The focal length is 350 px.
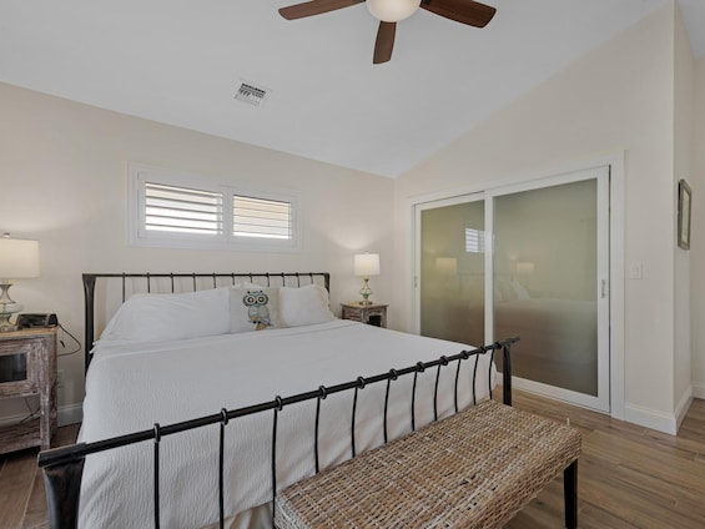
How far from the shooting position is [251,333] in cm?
266

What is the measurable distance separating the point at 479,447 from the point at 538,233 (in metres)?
2.38

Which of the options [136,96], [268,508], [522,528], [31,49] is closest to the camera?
[268,508]

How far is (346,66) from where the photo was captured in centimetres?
271

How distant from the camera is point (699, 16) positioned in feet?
8.46

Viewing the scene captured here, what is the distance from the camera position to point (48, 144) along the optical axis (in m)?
2.69

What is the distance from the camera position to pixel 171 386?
1536 millimetres

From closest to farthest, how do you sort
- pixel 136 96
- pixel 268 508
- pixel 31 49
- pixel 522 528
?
1. pixel 268 508
2. pixel 522 528
3. pixel 31 49
4. pixel 136 96

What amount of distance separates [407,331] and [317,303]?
70.3 inches

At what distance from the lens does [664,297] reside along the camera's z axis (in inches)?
94.5

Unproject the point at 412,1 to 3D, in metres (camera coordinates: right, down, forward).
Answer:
(0.30, -1.29, 1.71)

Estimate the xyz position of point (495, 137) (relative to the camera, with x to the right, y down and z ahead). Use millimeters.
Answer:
(1479, -1298, 3529)

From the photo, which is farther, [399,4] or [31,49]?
[31,49]

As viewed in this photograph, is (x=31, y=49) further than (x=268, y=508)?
Yes

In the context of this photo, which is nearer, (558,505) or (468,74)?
(558,505)

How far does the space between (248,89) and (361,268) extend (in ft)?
6.82

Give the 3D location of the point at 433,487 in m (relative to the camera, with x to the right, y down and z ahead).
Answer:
(0.27, 0.74, 1.15)

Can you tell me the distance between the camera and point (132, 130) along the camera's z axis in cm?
297

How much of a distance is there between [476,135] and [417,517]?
143 inches

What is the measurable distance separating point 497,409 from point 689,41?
11.5 feet

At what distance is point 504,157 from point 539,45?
98cm

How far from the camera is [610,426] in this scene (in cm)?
251

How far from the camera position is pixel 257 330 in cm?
276
